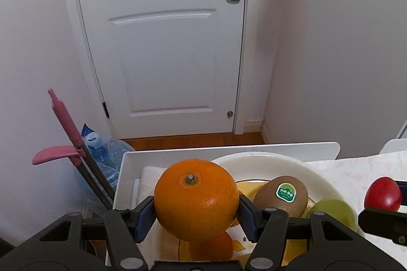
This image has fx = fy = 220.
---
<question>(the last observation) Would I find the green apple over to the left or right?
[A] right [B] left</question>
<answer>[A]</answer>
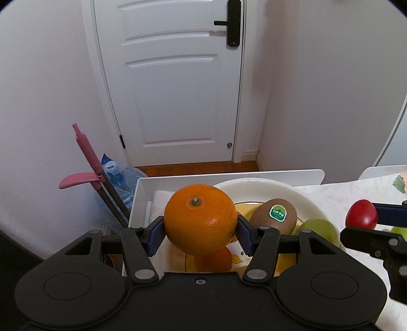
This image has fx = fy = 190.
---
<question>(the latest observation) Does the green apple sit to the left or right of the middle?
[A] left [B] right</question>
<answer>[B]</answer>
